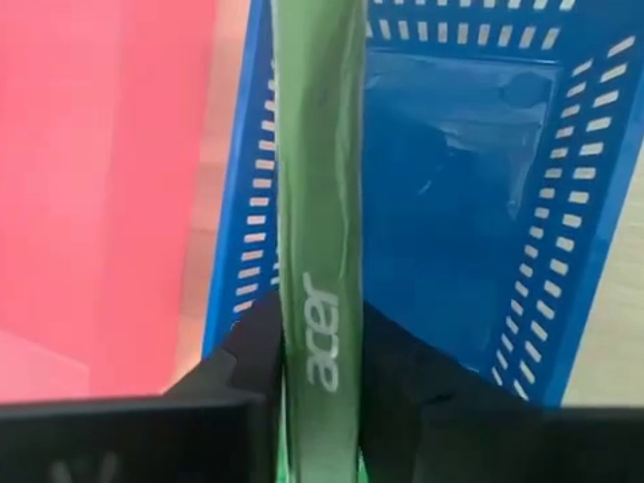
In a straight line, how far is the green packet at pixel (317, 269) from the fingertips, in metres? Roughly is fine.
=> Roughly 0.04 metres
